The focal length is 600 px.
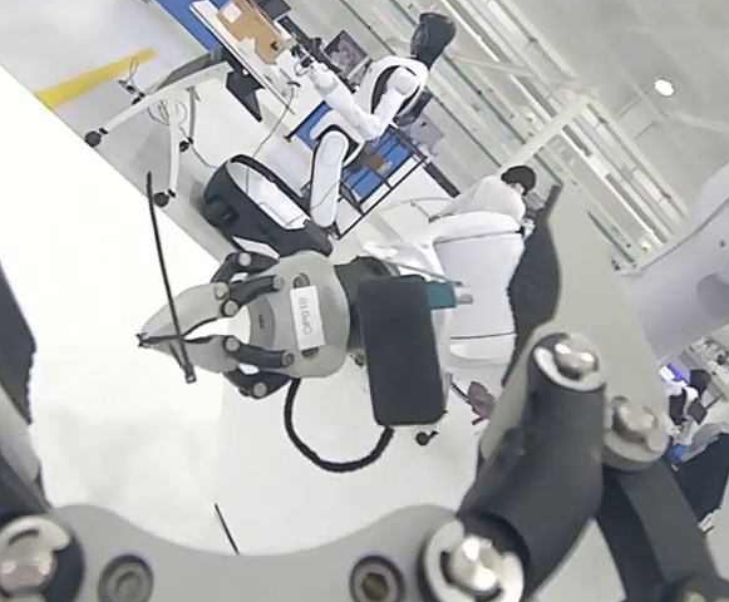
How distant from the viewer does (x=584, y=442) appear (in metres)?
0.085

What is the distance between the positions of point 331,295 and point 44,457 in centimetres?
21.2

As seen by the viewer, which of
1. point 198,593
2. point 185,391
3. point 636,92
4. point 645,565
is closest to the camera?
point 198,593

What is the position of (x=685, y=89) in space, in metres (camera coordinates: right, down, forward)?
(2.781, -1.825, 5.400)

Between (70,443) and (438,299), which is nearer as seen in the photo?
(438,299)

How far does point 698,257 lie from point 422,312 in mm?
409

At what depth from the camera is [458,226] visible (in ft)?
1.457

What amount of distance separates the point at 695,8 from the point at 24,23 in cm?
490.8

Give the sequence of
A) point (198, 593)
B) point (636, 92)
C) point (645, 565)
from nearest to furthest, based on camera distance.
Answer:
point (198, 593) < point (645, 565) < point (636, 92)

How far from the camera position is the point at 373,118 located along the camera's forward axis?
8.946ft

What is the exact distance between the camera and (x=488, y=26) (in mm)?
5285

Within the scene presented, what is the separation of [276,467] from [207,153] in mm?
2236

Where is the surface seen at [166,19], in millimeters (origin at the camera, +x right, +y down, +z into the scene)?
(-1885, -2710, 5255)

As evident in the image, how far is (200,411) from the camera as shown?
568mm

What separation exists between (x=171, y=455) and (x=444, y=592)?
18.41 inches

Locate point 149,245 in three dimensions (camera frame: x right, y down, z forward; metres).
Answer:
(-0.259, -0.063, 0.710)

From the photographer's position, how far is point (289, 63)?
254.4cm

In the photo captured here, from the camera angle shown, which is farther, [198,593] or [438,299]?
[438,299]

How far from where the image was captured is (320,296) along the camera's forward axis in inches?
14.60

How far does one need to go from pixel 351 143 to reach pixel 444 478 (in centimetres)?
157.7

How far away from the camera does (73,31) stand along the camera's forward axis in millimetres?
3251

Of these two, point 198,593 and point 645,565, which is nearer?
point 198,593

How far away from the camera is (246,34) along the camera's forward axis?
2.458 m
